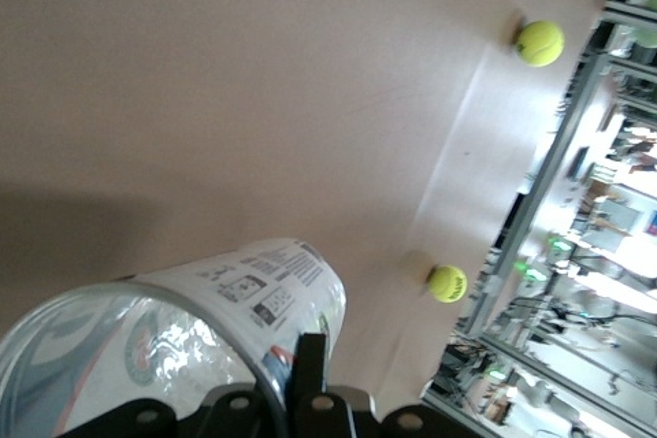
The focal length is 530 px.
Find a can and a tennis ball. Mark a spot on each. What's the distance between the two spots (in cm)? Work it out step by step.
Can: at (178, 333), depth ≈ 21.0 cm
Tennis ball: at (539, 43), depth ≈ 81.8 cm
Gap in the image plane ≈ 47.4 cm
Depth gap = 81.8 - 21.0 = 60.8 cm
Distance = √(gap in the image plane² + depth gap²) = √(47.4² + 60.8²) = 77.1 cm
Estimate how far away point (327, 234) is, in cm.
55.1
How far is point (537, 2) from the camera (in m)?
0.857
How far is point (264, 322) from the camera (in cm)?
14.4
